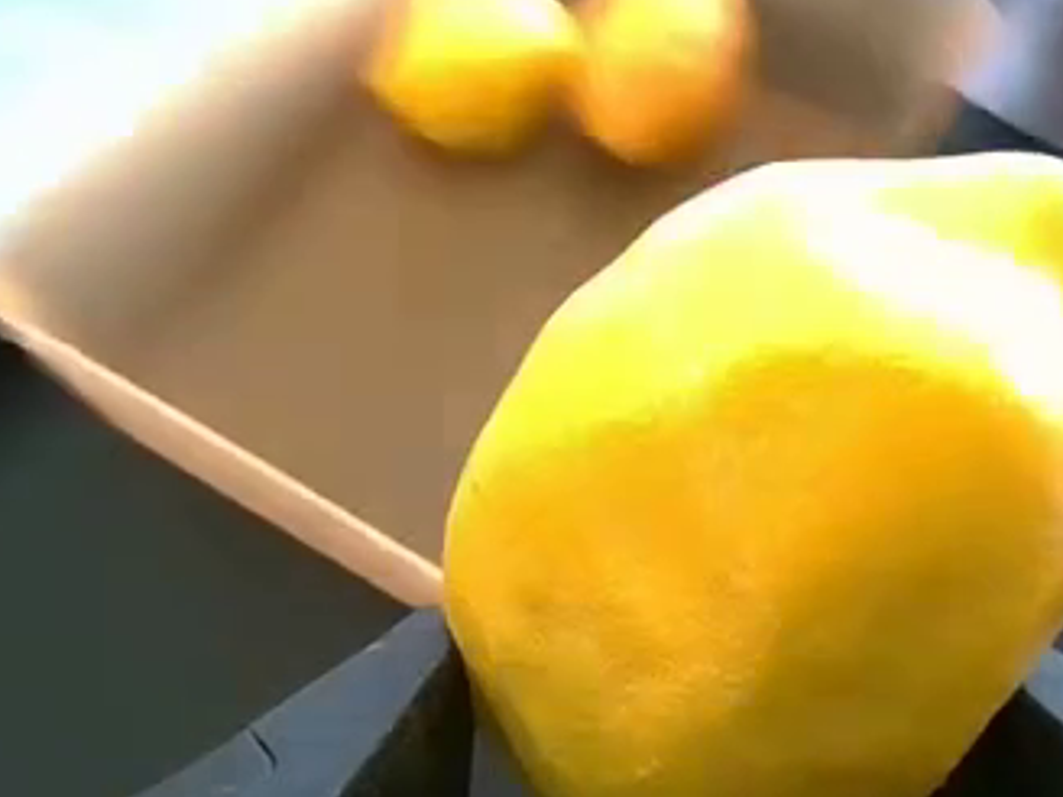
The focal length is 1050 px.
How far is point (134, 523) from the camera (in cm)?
30.7
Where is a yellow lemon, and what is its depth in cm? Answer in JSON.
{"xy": [659, 85], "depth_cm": 33.9}
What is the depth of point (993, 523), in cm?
7.0
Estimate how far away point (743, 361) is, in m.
0.072
